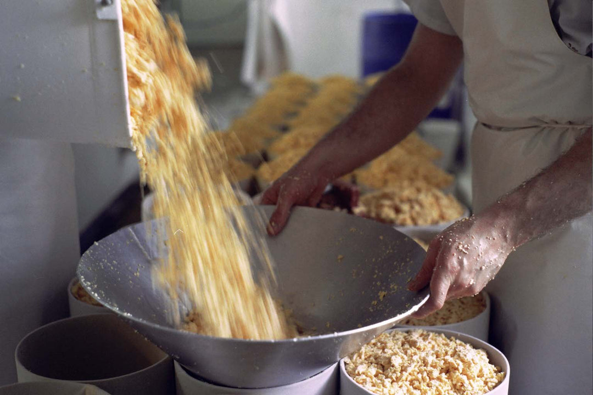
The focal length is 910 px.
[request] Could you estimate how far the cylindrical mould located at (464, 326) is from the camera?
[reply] 4.3 feet
